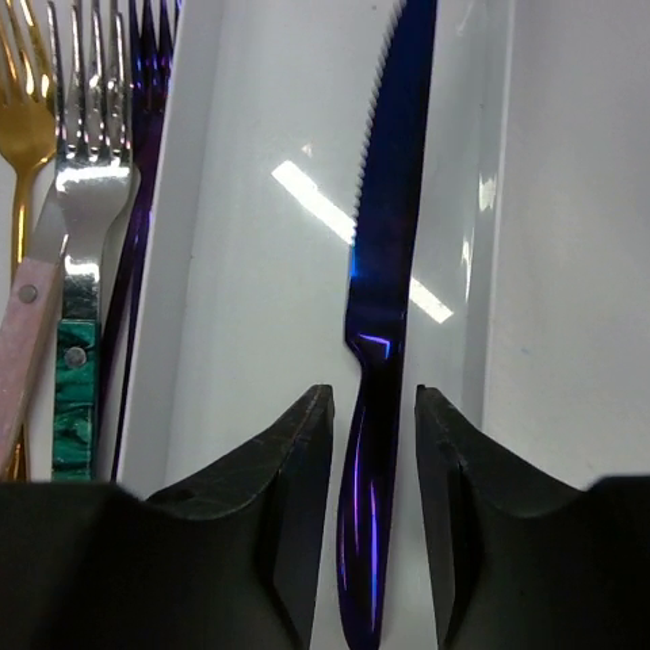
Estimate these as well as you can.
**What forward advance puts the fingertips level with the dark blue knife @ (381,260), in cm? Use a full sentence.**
Counting only the direction the gripper points, the dark blue knife @ (381,260) is ahead of the jaw tips by 5 cm.

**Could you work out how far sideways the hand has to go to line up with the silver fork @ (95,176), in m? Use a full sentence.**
In the left-right direction, the silver fork @ (95,176) is displaced from the claw by 0.09 m to the left.

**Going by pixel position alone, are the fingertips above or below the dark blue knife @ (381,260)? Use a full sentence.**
In the picture, the fingertips are below the dark blue knife @ (381,260).

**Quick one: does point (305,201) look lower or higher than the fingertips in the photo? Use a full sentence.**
Point (305,201) is higher in the photo.

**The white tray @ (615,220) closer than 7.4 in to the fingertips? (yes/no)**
Yes

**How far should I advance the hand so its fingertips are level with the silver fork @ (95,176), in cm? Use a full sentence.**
Measured along the approach axis, the fingertips are short of the silver fork @ (95,176) by 7 cm.

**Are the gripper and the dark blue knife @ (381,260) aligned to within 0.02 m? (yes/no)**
Yes

